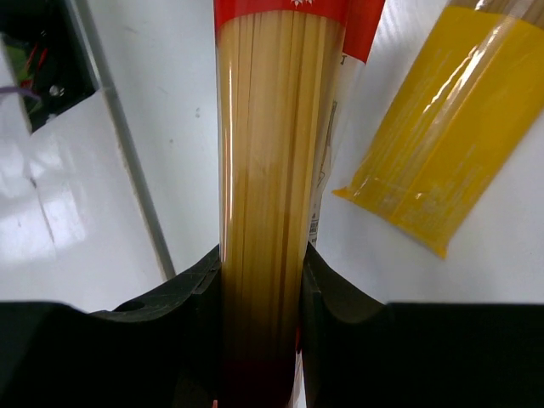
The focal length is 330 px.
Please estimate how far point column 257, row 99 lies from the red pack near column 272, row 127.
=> ~10 mm
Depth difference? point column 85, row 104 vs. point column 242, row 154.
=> My estimate is 245 mm.
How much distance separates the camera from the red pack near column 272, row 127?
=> Approximately 99 mm.
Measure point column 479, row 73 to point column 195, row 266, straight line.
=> Just about 200 mm.
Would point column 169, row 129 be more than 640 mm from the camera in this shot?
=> No.
